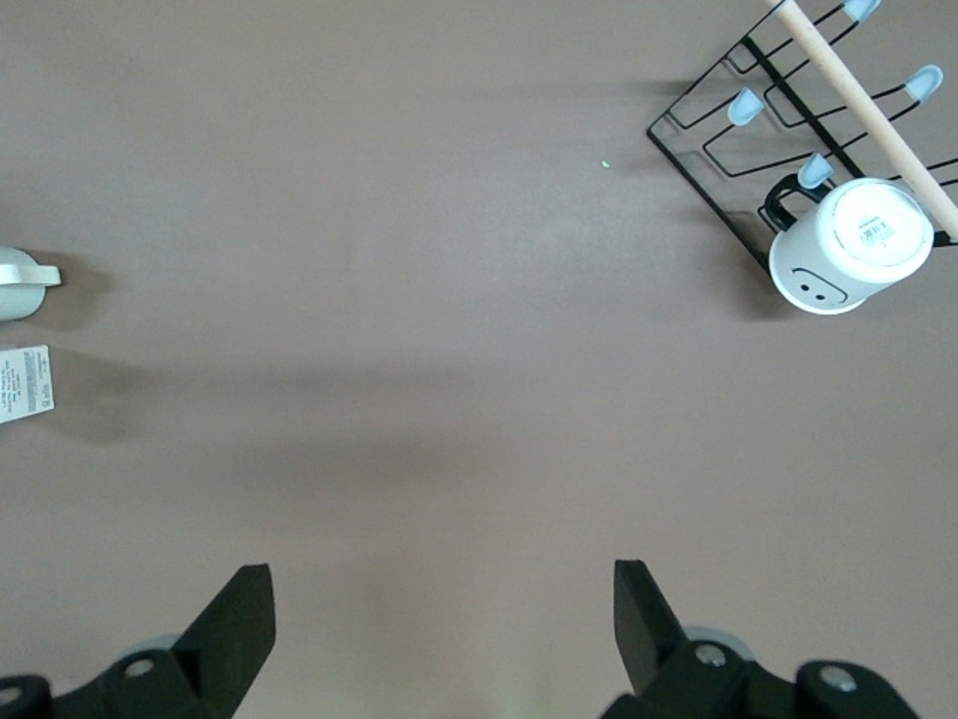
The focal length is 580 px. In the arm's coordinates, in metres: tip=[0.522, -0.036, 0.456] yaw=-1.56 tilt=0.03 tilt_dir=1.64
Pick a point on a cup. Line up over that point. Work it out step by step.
Cup: at (865, 238)
Going straight down, the gripper lands at: (483, 366)
Offset right in the image ≈ 0.298 m
Offset up in the image ≈ 0.116 m
Image right, in the arm's axes = (cos(yaw), sin(yaw)) = (cos(-1.56), sin(-1.56)) = (0.011, -1.000)
Image up, in the arm's axes = (-sin(yaw), cos(yaw)) = (1.000, 0.011)
Move = offset right × image right + offset up × image up = 0.298 × (0.011, -1.000) + 0.116 × (1.000, 0.011) = (0.119, -0.297) m
Goal = tip + move = (0.522, -0.036) + (0.119, -0.297) = (0.641, -0.333) m
Length of the move = √(0.119² + (-0.297)²) = 0.320 m
Already lined up (within 0.02 m)? 0.320 ≥ 0.02, so no
